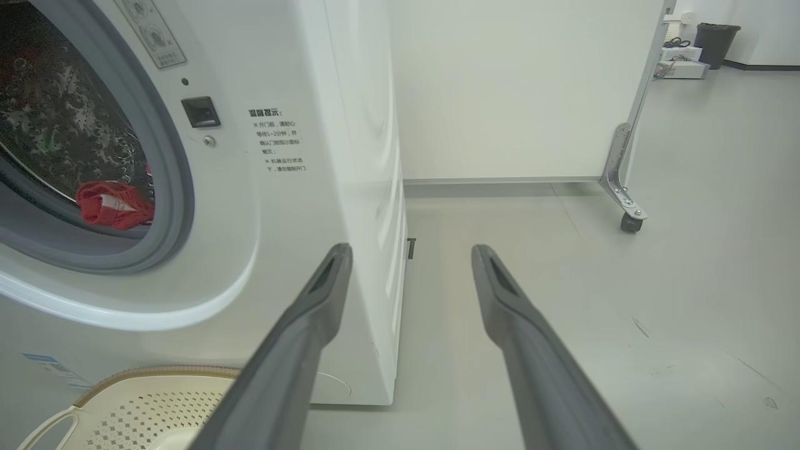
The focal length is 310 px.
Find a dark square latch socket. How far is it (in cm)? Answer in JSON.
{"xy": [200, 111], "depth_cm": 21.5}
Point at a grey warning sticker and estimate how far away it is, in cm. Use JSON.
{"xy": [149, 34], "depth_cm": 18.6}
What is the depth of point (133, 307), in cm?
36.5
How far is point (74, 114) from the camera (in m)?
0.488
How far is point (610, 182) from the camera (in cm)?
85.0
